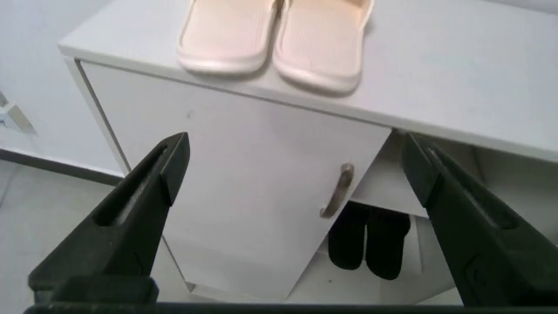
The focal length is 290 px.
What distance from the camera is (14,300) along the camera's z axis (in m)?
0.685

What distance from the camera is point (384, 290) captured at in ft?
2.136

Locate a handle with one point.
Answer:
(336,189)

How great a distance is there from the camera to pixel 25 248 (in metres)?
0.752

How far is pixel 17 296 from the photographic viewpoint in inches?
27.18
